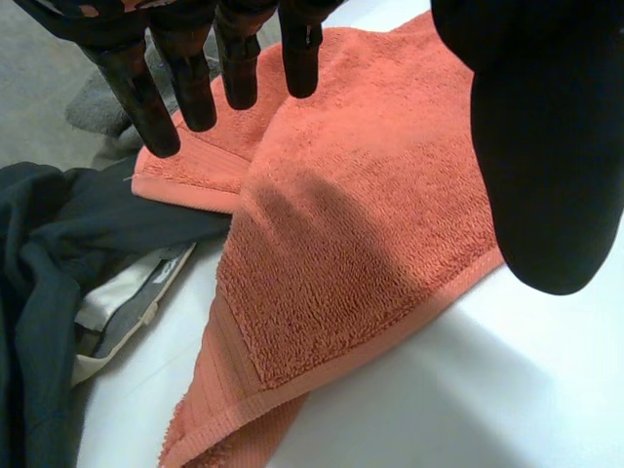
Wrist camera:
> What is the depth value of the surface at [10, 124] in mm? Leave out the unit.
567
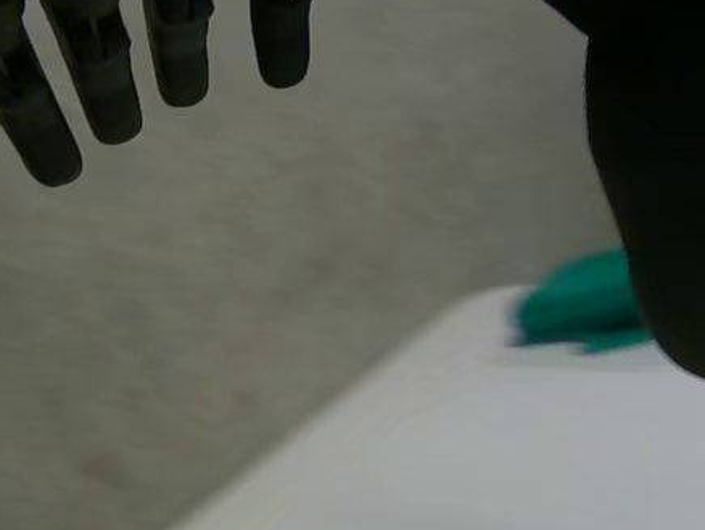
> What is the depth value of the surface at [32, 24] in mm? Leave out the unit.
641
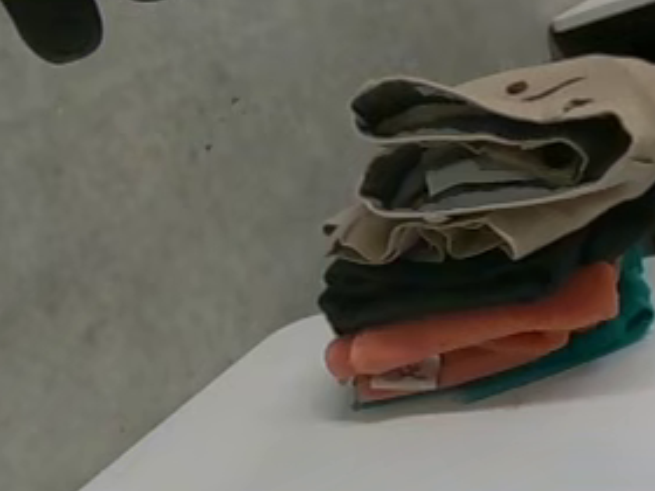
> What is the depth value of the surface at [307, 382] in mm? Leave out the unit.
817
